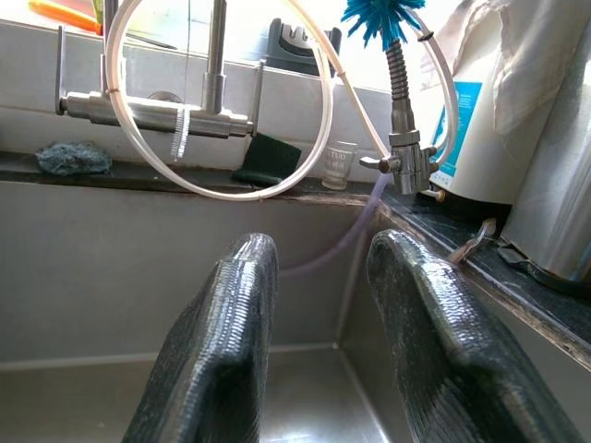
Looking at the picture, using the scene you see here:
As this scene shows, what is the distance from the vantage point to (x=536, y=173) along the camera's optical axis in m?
0.33

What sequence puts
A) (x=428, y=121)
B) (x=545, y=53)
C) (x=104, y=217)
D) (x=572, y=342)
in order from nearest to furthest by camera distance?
(x=572, y=342)
(x=545, y=53)
(x=104, y=217)
(x=428, y=121)

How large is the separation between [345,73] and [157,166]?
211mm

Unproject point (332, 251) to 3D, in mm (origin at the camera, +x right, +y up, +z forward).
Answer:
(43, -37, 472)

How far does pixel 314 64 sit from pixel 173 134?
200 millimetres

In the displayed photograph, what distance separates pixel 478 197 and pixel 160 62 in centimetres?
37.7

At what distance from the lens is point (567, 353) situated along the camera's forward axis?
0.23 m

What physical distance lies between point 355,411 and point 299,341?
0.384ft

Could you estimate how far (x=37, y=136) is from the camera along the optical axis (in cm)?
37.7

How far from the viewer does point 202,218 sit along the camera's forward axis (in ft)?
1.34

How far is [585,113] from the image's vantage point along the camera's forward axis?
300mm

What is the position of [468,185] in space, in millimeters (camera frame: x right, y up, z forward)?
(187, 42, 405)

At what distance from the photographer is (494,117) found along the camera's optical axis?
1.175ft

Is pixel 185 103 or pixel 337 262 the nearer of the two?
pixel 185 103

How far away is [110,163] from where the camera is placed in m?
0.38

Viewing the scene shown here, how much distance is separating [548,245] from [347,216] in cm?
21.4

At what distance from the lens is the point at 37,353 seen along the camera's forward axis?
1.369 ft

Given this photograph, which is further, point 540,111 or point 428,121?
point 428,121

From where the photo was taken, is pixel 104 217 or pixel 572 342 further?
pixel 104 217

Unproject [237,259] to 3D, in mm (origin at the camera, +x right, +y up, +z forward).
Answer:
(-13, -8, 77)

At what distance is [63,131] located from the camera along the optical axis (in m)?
0.38

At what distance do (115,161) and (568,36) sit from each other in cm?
45.8

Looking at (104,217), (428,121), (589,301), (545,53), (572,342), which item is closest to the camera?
(572,342)
